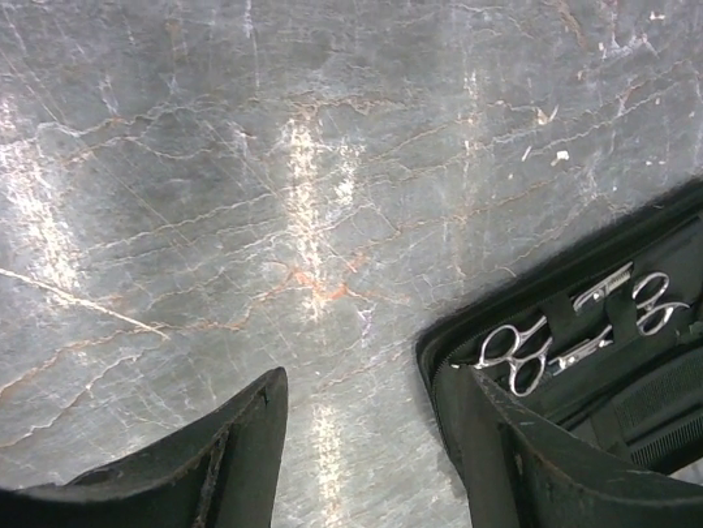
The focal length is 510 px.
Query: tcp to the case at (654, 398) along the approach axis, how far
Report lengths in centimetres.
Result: 10.4 cm
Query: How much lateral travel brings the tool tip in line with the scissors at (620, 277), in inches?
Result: right by 5.7 in
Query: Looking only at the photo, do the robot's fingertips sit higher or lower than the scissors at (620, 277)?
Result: lower
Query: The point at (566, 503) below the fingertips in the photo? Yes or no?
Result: yes
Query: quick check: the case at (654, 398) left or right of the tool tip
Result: right
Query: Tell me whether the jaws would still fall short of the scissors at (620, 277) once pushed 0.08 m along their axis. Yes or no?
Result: yes
